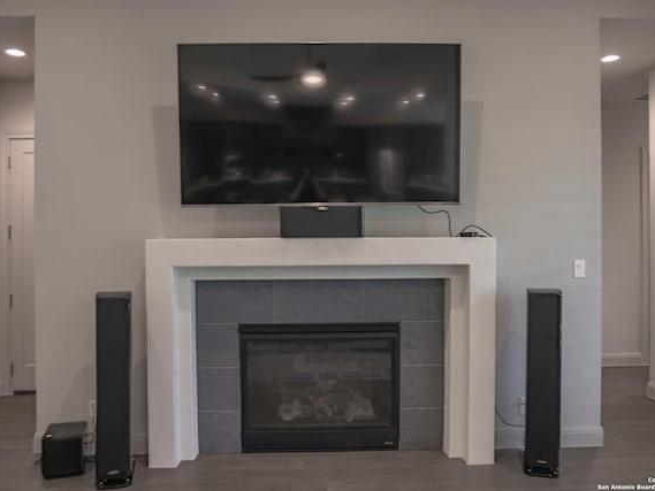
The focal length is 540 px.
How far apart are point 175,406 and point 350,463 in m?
1.00

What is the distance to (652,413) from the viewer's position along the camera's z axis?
3.78 meters

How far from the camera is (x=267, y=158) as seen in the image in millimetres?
2899

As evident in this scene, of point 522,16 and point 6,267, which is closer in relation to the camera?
point 522,16

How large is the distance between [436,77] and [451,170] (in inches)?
19.7

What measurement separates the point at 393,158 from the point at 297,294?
934 mm

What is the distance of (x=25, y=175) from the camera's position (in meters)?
4.36

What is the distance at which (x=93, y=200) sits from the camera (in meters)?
3.09

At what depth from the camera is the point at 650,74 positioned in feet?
13.6

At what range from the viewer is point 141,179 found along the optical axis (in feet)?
10.2

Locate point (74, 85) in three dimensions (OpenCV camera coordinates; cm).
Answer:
(-143, -90, 308)

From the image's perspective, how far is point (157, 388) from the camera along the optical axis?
9.68 feet

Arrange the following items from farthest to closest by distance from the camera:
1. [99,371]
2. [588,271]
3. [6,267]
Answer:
1. [6,267]
2. [588,271]
3. [99,371]

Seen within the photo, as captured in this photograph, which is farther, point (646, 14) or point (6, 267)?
point (6, 267)

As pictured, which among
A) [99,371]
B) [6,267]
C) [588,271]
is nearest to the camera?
[99,371]

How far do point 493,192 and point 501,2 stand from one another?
109 cm

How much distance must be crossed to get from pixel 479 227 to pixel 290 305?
118 centimetres

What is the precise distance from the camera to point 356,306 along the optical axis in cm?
312

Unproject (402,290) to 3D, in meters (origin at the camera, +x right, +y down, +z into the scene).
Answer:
(0.43, 0.26, 3.12)

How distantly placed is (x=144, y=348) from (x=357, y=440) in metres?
1.33

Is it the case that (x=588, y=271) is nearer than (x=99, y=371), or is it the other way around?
(x=99, y=371)

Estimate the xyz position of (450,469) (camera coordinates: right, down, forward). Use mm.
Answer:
(653, 1190, 2886)

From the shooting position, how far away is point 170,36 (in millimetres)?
3079
